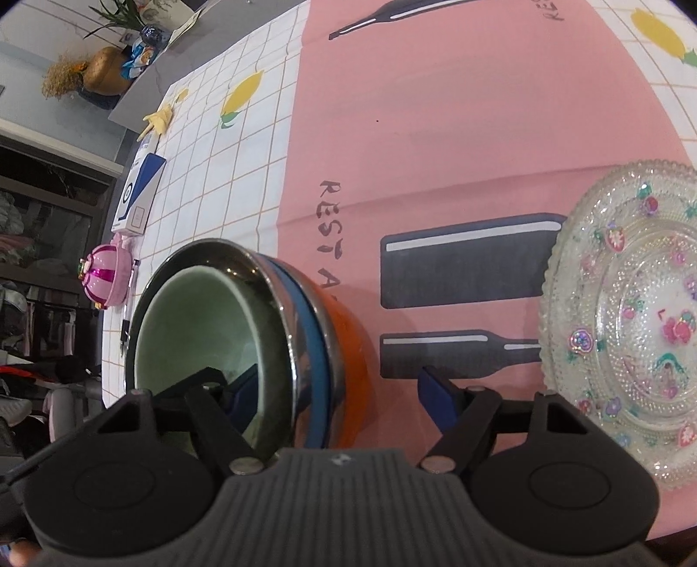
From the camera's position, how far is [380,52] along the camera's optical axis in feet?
0.73

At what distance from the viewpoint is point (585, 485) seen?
0.04m

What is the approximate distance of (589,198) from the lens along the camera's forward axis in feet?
0.38

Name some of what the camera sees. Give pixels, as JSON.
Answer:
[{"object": "nested bowls", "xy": [244, 345]}, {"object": "glass plate", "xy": [627, 314]}]

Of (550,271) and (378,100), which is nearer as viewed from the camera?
(550,271)

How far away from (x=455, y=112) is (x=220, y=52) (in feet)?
5.38

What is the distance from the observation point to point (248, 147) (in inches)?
11.31

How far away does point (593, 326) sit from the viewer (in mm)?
112

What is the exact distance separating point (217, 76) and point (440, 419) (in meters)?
0.51

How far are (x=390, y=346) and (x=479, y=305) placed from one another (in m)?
0.05

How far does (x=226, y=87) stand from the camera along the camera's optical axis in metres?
0.35

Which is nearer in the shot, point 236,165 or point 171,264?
point 171,264

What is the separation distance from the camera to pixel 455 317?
16.5 centimetres

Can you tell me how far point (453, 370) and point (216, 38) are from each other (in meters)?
1.71

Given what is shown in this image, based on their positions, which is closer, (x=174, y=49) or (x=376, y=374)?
(x=376, y=374)

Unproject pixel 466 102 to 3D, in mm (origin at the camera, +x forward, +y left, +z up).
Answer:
(178, -81, 126)

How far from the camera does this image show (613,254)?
0.362ft

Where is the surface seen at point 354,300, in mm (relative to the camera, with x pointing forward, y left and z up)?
(198, -7, -4)
